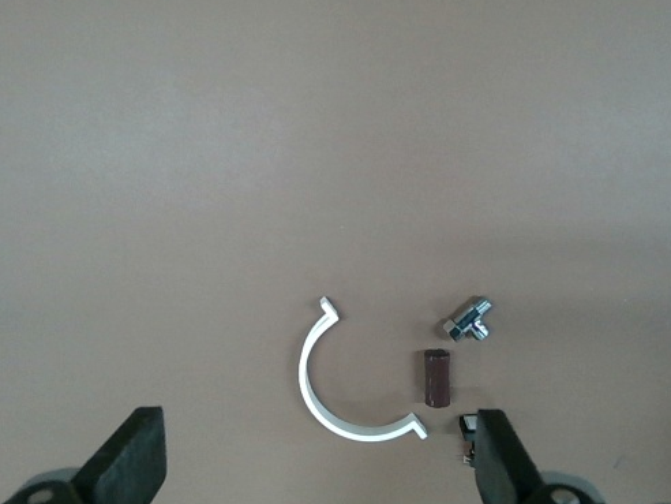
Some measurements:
**camera to the surface at (158,454) distance pls
Answer in centimeters. No need to be exact.**
Approximately 15 centimetres.

**The surface at (378,174) is how far from the camera in centimeters? No need to be exact.**
Depth: 60 centimetres.

**Is the surface at (554,462) more distant from the camera than 32 centimetres?**
yes

**need distance the surface at (160,496) to the surface at (158,454)
Answer in centimeters. No need to be exact.**
Looks like 57 centimetres.

